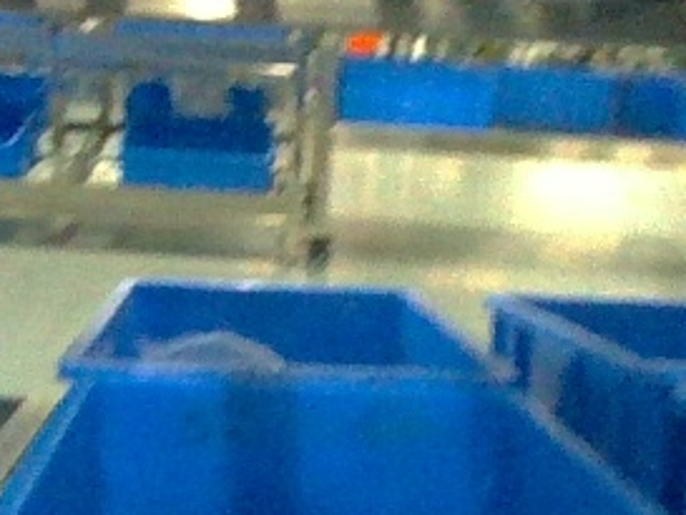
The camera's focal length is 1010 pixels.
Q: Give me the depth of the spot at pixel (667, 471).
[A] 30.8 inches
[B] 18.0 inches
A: [A]
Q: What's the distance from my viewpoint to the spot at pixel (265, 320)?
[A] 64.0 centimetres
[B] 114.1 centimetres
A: [B]
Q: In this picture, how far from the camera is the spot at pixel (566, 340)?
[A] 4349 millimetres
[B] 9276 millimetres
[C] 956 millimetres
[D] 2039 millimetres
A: [C]
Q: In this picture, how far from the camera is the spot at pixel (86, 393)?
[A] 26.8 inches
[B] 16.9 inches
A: [A]
